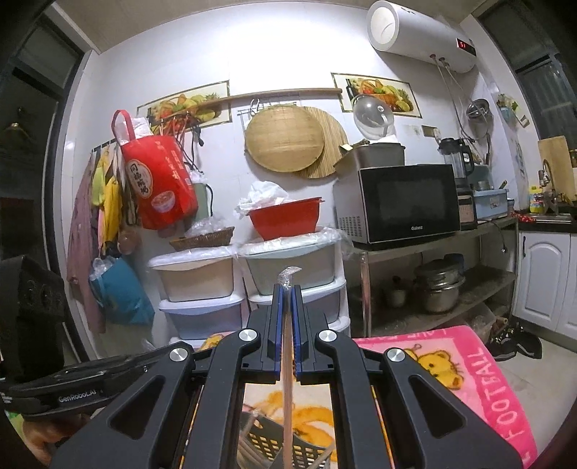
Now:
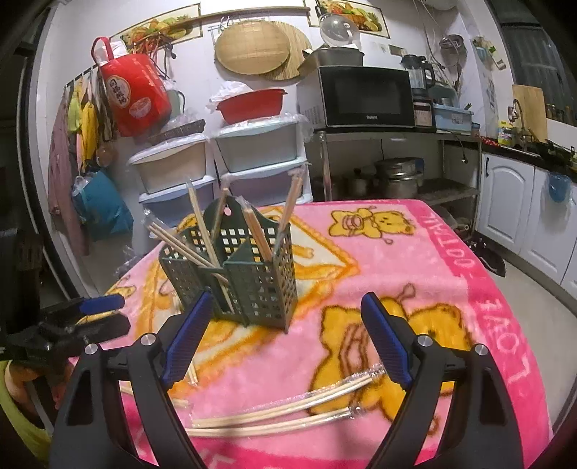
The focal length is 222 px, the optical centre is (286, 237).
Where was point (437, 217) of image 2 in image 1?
[485, 350]
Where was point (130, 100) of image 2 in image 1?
[152, 191]
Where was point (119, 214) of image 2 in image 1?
[140, 306]
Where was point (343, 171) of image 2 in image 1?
[381, 280]
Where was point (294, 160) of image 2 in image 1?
[331, 284]
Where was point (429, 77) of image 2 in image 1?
[467, 160]
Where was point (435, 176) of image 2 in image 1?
[472, 265]
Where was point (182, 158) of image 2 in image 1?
[207, 272]
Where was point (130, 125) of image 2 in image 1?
[152, 217]
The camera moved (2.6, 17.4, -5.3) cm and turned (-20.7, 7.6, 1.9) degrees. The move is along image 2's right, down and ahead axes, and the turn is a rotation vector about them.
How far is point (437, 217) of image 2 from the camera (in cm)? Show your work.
Match in image 1: (485, 350)
Lens distortion: too large to triangulate
Depth ≈ 48.8 cm
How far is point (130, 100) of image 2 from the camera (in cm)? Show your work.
Match in image 1: (152, 191)
Lens distortion: too large to triangulate
Depth ≈ 62.5 cm
